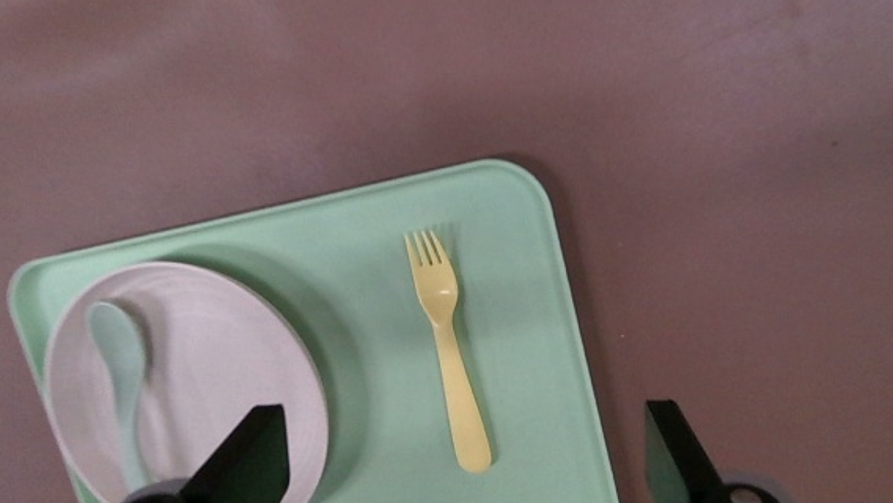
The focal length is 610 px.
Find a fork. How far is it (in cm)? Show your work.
Position in the image: (434, 277)
Edge pixels: (423, 232), (480, 470)
Apparent size = sqrt((480 - 423)**2 + (470 - 232)**2) = 245 px
Real size ~ 15.4 cm
Distance = focal length * real size / apparent size = 610 * 15.4 / 245 = 38.3 cm
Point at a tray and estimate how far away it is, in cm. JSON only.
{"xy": [396, 500], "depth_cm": 39.5}
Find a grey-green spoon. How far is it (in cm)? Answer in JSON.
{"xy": [117, 335], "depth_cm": 39.5}
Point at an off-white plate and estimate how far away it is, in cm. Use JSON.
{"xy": [225, 356], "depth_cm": 39.4}
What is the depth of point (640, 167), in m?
0.334
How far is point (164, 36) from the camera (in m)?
0.367
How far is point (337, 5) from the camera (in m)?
0.346
